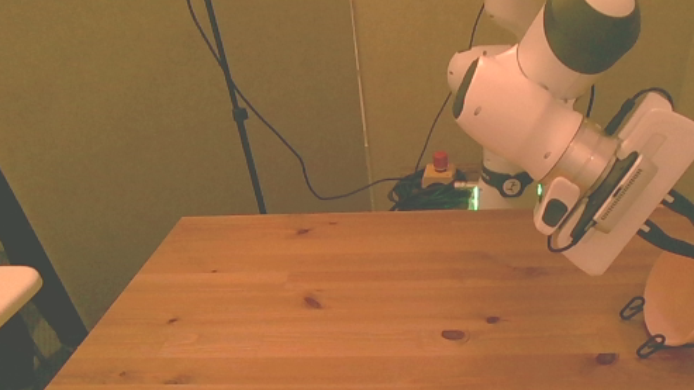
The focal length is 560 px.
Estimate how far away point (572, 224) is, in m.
0.62
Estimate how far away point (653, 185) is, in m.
0.61
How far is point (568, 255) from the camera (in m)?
0.64
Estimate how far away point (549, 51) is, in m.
0.57
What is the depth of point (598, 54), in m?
0.55
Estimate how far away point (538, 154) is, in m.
0.59
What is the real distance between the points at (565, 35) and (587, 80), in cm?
6.8
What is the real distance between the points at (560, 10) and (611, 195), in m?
0.20
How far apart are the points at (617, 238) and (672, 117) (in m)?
0.14
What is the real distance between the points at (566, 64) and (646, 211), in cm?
18.4
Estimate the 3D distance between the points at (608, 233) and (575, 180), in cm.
8.0
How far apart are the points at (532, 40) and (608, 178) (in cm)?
16.8
